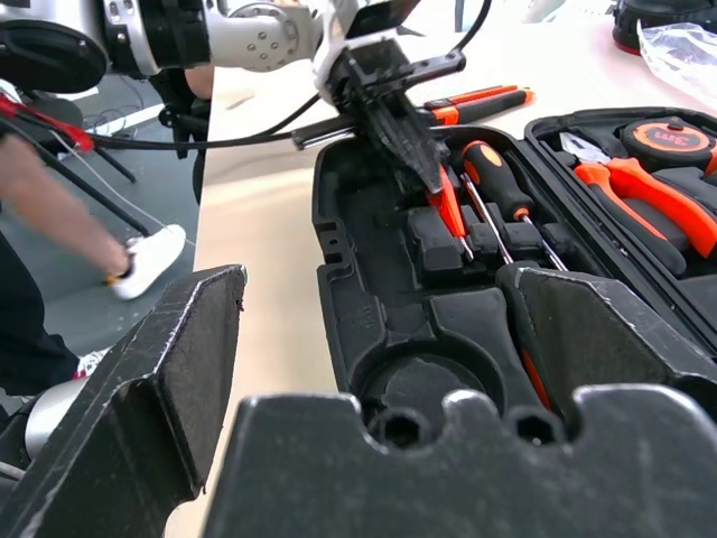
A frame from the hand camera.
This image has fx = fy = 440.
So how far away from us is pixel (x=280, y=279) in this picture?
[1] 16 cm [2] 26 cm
[2]
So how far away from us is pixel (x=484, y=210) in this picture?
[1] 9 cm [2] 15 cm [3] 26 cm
[3]
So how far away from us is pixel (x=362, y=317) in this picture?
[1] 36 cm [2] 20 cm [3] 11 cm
[2]
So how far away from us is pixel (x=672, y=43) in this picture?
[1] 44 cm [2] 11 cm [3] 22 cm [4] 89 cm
[1]
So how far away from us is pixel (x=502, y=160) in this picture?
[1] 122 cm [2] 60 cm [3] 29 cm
[3]
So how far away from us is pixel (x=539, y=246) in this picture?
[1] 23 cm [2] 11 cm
[1]
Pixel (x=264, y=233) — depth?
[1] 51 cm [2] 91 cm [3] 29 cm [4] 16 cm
[3]
